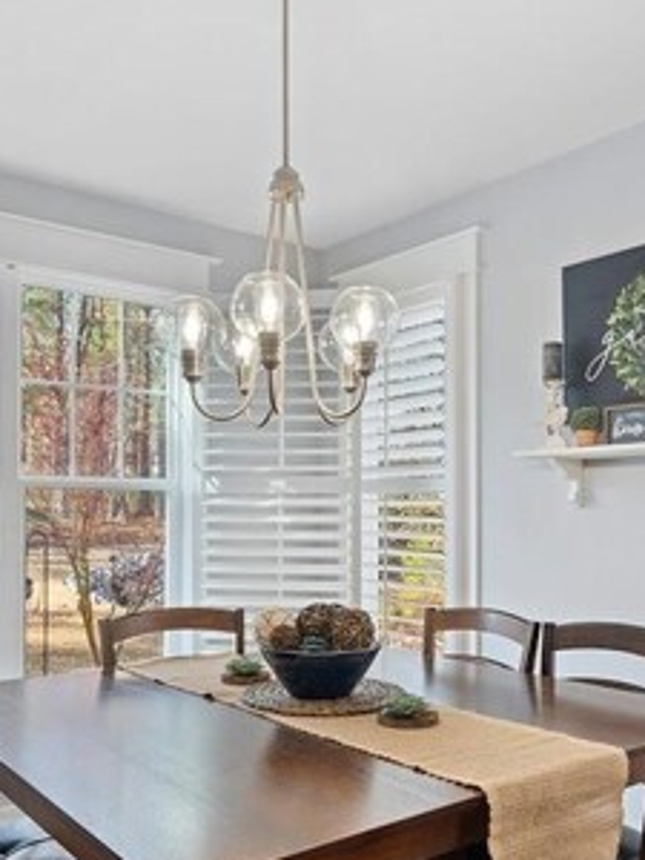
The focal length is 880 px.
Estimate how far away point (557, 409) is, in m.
3.10
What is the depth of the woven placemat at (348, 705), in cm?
196.1
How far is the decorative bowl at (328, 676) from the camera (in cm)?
192.1
